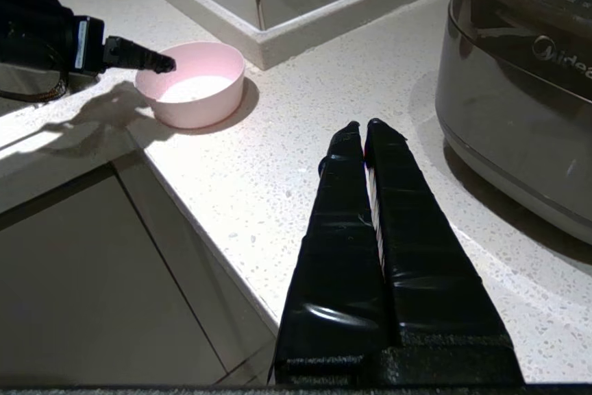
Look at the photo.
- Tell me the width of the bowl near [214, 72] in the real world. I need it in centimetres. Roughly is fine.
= 12
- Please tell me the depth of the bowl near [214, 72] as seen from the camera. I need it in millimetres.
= 548
